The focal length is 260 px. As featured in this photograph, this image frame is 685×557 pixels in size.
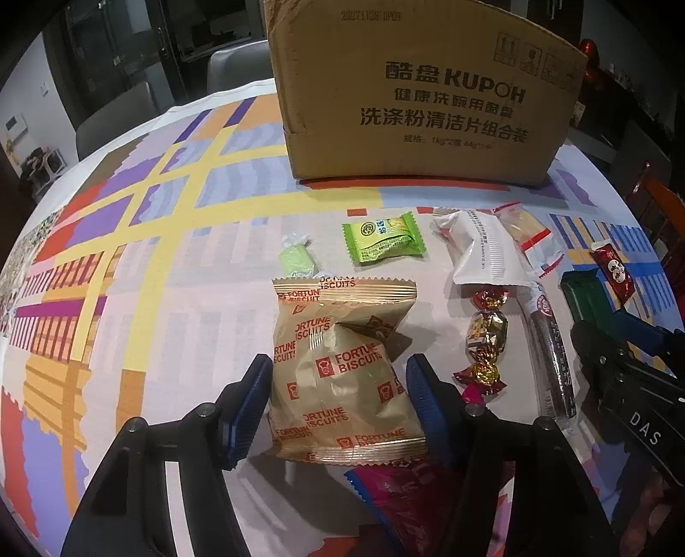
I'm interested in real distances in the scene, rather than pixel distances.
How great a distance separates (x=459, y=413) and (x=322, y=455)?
0.052 m

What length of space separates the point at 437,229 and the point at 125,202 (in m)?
0.331

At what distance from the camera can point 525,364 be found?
116mm

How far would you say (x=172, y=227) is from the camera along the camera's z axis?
0.611 feet

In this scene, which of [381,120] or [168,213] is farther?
[168,213]

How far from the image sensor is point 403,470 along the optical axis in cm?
7.9

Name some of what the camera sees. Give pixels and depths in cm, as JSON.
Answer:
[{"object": "foil-wrapped candy", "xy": [486, 334], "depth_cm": 10.9}, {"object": "small pale green sweet", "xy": [296, 259], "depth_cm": 14.6}, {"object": "white pouch", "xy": [484, 253], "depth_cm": 12.0}, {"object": "bench", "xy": [180, 300], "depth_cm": 14.9}, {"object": "long brown fruit-leather bar", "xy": [552, 356], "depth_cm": 10.2}, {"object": "gold biscuit packet", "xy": [343, 369], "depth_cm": 8.9}]

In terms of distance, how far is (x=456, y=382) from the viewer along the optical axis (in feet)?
0.380

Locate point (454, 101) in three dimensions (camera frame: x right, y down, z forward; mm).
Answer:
(76, -125, 128)

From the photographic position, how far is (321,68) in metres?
0.113

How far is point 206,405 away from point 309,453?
4.3 cm

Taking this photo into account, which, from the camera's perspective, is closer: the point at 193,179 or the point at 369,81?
the point at 369,81

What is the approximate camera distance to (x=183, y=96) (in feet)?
3.188

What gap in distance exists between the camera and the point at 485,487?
0.042m

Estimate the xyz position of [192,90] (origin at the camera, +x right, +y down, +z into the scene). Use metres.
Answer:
(-0.856, -1.175, 1.022)

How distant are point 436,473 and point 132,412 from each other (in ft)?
0.544

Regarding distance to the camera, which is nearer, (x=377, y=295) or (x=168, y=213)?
(x=377, y=295)

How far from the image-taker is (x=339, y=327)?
0.311 feet
